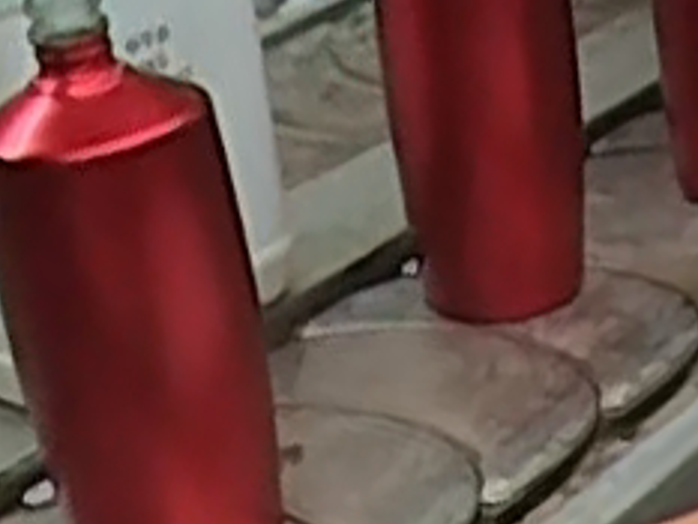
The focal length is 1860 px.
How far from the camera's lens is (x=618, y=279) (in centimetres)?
84.3

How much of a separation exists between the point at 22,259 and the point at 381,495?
165 millimetres

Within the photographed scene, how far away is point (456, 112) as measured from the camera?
814 millimetres

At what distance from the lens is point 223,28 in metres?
0.795

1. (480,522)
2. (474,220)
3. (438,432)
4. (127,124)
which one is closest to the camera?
(127,124)

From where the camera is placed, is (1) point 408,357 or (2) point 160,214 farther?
(1) point 408,357

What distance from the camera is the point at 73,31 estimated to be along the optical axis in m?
0.617

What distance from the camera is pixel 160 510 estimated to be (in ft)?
2.129

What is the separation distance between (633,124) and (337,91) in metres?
0.283

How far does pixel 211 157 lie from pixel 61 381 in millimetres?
95

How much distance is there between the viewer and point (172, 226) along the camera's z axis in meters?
0.613

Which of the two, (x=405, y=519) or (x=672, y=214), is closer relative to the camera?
(x=405, y=519)

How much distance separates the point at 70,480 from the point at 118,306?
0.072 m

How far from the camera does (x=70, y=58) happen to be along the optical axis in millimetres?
619

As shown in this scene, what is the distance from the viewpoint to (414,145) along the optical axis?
824 mm

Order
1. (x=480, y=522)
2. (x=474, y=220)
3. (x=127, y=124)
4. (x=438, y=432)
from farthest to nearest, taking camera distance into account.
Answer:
(x=474, y=220), (x=438, y=432), (x=480, y=522), (x=127, y=124)

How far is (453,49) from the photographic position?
80.3 cm

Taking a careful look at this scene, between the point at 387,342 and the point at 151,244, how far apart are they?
0.767ft

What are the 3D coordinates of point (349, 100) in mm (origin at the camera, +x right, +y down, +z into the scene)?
(0, -104, 1208)

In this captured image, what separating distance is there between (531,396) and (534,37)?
6.62 inches

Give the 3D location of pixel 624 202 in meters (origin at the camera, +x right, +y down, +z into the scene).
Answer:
(0.137, -0.030, 0.918)

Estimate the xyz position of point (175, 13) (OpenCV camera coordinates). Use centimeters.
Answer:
(-7.1, -10.2, 77.5)

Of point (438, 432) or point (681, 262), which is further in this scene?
point (681, 262)
